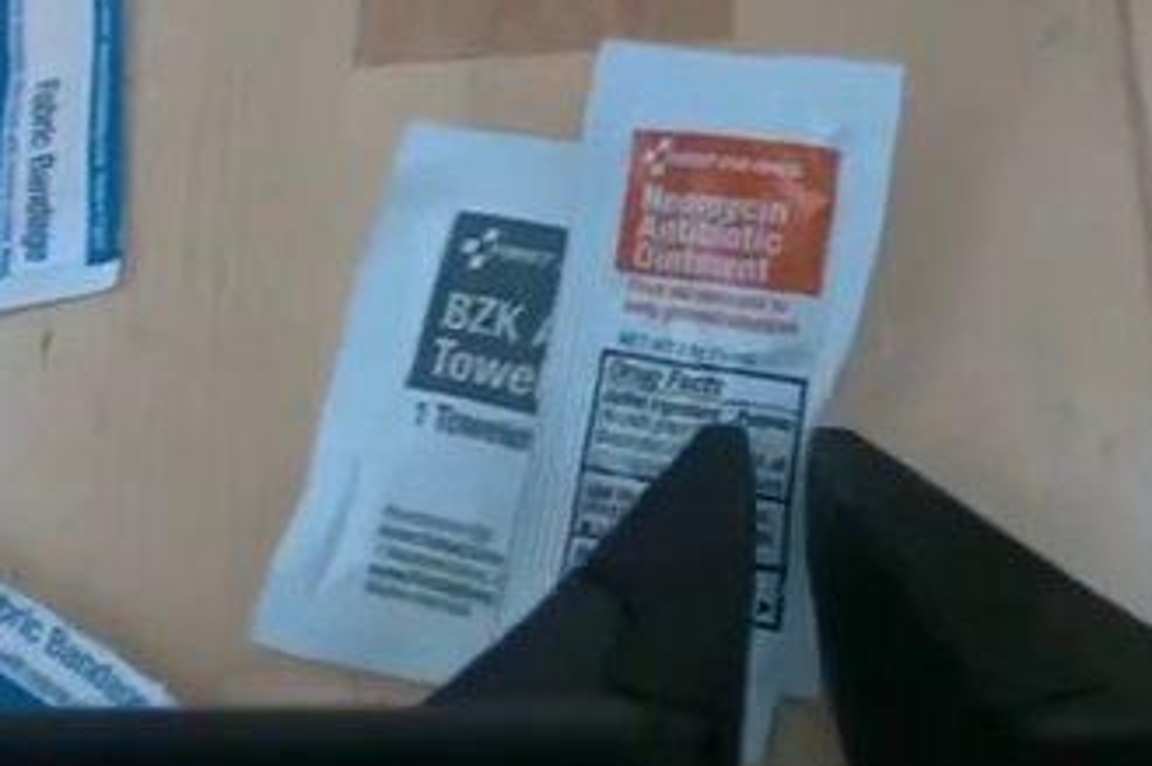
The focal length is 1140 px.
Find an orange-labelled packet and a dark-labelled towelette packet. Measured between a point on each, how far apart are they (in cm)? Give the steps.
Orange-labelled packet: at (716, 348), depth ≈ 10.2 cm
Dark-labelled towelette packet: at (435, 431), depth ≈ 10.3 cm
Gap in the image plane ≈ 2.7 cm
Depth gap = 10.3 - 10.2 = 0.1 cm
Distance = sqrt(gap in the image plane^2 + depth gap^2) = sqrt(2.7^2 + 0.1^2) = 2.7 cm
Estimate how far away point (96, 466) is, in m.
0.108
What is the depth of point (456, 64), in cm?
11.7
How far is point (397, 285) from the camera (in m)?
0.109
